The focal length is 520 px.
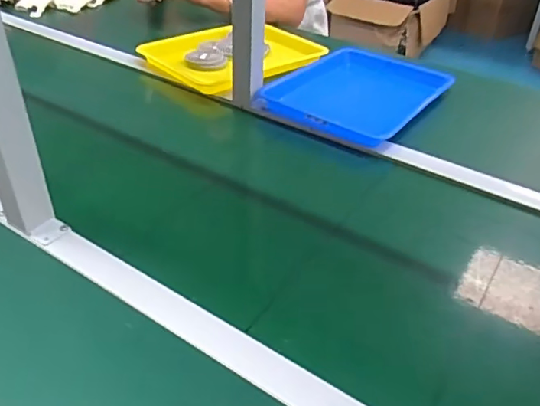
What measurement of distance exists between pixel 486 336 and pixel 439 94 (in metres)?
0.502

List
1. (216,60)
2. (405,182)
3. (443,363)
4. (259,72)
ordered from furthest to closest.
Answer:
(216,60)
(259,72)
(405,182)
(443,363)

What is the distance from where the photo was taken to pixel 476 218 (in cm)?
71.8

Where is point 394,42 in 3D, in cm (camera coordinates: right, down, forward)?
(59.9, -77.3, 250.0)

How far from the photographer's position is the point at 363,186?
0.760 m

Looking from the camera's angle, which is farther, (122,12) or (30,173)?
(122,12)

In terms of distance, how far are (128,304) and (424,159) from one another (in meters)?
0.458

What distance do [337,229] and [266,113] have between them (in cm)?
32.0

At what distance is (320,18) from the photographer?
4.972 ft

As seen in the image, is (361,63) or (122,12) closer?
(361,63)

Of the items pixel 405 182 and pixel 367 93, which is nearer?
pixel 405 182

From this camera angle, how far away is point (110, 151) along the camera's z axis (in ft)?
2.372

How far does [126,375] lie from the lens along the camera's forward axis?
0.466m

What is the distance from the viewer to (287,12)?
1281 mm

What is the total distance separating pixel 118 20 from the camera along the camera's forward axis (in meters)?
1.357

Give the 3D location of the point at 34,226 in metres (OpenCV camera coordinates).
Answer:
(-0.279, 0.028, 0.613)

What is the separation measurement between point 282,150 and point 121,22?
742 mm

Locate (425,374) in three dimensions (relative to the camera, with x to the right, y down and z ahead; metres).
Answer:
(0.173, 0.190, 0.576)

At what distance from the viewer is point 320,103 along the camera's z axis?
2.899ft

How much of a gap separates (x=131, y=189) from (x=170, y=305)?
0.720 feet

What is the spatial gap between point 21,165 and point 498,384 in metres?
0.559

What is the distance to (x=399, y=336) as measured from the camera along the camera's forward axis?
0.596 meters

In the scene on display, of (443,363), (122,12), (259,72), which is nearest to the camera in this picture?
(443,363)
